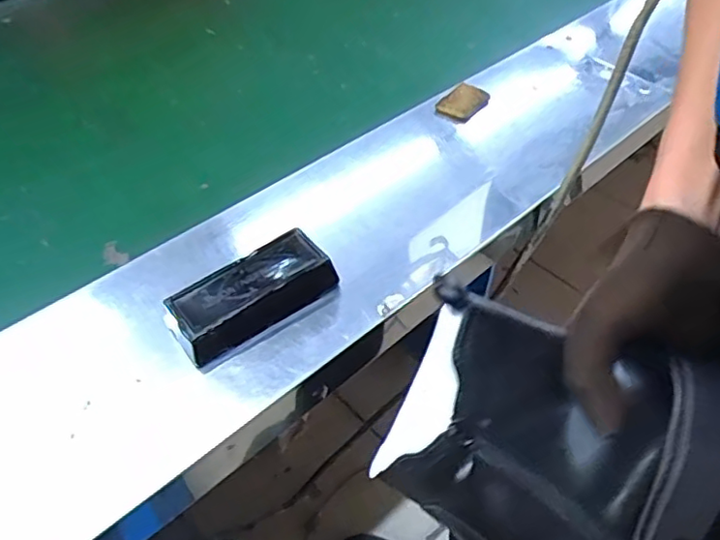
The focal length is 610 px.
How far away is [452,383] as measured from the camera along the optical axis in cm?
32.6

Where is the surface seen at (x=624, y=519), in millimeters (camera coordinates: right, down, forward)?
(140, 132, 323)

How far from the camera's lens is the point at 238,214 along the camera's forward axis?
0.67 metres

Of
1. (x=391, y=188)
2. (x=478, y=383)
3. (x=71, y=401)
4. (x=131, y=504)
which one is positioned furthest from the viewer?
(x=391, y=188)

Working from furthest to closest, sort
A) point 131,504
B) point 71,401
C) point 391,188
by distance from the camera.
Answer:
point 391,188 → point 71,401 → point 131,504

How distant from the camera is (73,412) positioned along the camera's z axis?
1.651 feet

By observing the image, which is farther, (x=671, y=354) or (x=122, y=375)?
(x=122, y=375)

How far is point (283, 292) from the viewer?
1.840 feet

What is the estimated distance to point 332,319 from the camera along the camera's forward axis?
0.58m

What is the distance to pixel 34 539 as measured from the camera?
43.2 cm

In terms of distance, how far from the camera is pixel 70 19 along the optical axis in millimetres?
1064

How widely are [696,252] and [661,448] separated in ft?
0.35

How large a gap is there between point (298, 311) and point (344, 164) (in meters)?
0.23

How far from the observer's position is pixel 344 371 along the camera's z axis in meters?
0.58

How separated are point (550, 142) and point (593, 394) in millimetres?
528

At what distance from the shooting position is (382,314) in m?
0.59

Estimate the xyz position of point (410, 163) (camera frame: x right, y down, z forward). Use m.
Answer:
(0.063, -0.132, 0.748)

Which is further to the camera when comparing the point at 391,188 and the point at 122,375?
the point at 391,188

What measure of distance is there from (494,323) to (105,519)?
327mm

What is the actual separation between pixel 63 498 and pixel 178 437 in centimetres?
9.1

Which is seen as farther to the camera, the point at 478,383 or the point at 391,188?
the point at 391,188

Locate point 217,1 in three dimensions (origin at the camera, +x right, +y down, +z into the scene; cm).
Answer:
(-28.6, -53.7, 121.7)

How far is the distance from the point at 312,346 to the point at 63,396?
8.42 inches
